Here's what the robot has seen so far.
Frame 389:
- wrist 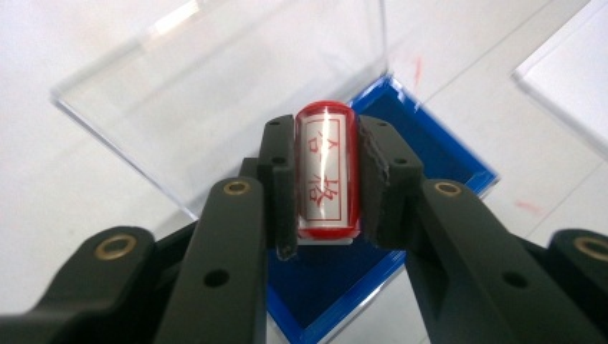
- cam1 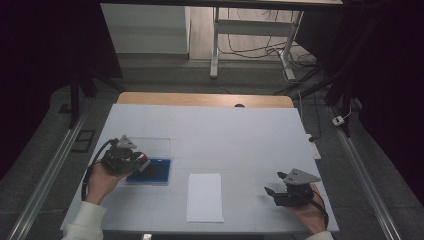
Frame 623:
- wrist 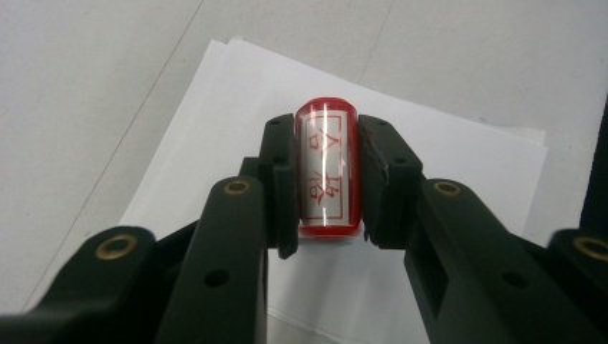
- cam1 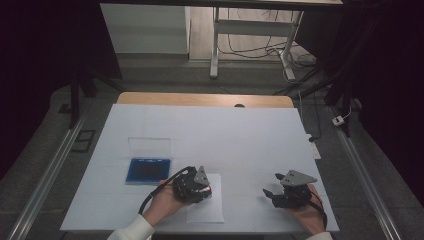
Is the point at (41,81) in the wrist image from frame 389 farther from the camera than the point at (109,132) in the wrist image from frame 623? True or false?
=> True.
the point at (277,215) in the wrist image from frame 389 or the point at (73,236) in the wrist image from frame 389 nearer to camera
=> The point at (277,215) in the wrist image from frame 389.
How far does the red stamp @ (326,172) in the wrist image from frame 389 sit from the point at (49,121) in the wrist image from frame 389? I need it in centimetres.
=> 19.9 centimetres.
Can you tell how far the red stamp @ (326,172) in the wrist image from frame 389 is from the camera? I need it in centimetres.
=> 10.4 centimetres.
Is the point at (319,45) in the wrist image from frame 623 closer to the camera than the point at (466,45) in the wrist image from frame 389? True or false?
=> True.
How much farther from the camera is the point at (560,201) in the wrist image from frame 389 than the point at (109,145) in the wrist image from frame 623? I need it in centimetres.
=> 2.8 centimetres.
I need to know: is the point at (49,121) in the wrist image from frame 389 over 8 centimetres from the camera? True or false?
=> True.
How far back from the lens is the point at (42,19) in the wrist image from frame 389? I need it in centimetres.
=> 22.6 centimetres.
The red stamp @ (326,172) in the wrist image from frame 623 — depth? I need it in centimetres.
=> 10.4 centimetres.
